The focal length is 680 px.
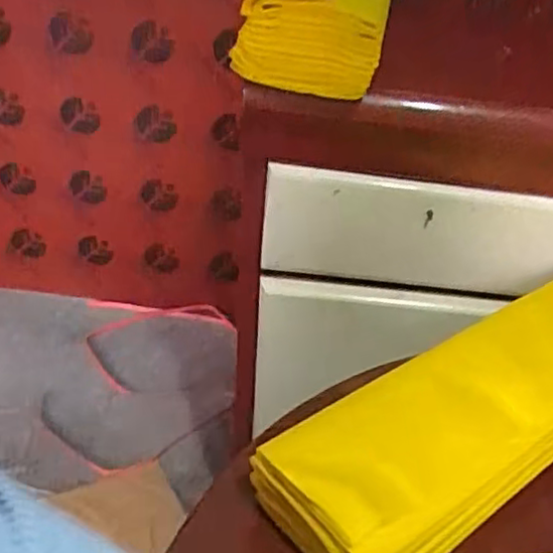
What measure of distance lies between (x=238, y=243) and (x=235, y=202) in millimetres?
87

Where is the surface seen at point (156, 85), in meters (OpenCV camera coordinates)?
(-0.205, -0.329, 1.176)

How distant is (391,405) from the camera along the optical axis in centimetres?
49.4

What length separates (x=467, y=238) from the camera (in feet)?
2.284

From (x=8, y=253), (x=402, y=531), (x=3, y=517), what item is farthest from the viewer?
(x=8, y=253)

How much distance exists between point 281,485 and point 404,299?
0.354 metres

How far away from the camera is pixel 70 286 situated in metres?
1.473

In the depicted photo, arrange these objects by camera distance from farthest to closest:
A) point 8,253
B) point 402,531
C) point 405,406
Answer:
point 8,253 → point 405,406 → point 402,531

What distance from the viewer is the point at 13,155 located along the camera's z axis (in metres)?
1.320

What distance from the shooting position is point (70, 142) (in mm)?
1310

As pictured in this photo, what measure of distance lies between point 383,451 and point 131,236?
1028mm

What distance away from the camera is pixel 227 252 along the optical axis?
1.372 metres

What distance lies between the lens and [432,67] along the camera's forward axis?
121.6 cm

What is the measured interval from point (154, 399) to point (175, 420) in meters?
0.055

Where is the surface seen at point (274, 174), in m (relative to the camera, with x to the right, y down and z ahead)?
(-0.002, -0.104, 0.696)

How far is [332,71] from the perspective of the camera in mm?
580

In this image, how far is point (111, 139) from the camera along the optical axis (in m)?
1.284

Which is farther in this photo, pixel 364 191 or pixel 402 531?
pixel 364 191

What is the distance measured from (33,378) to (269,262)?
0.667 m

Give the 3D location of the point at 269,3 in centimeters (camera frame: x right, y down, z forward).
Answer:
(-0.6, -22.9, 56.8)

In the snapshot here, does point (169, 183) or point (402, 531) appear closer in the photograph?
point (402, 531)

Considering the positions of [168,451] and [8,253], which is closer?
[168,451]

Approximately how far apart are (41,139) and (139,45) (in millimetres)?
299
